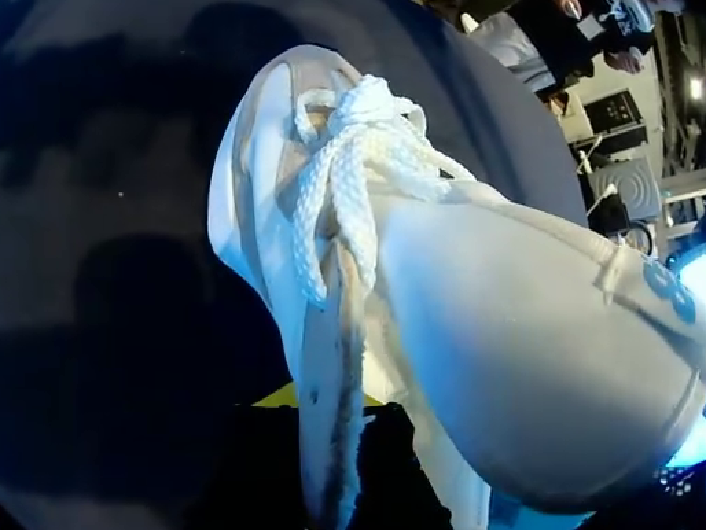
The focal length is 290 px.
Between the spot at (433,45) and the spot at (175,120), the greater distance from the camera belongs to the spot at (433,45).
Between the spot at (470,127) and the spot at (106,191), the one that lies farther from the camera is the spot at (470,127).
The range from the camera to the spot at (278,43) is 17.0 centimetres.
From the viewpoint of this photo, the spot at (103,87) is 10.2 centimetres away.
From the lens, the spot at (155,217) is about 12.0 centimetres away.
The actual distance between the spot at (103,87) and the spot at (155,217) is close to 10.3 centimetres.
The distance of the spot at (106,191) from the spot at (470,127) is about 33.4 centimetres.
